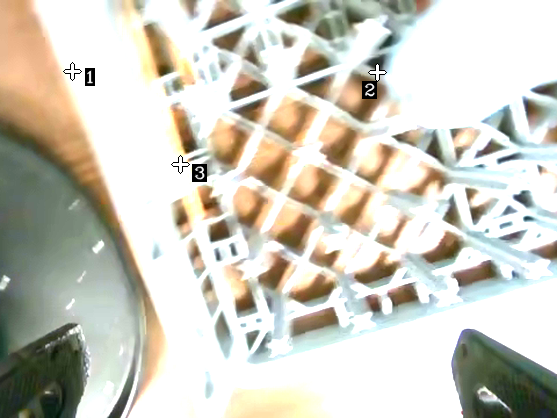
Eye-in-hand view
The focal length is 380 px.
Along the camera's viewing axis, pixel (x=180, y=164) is 28.7 centimetres out.
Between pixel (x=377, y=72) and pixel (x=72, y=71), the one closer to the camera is pixel (x=72, y=71).
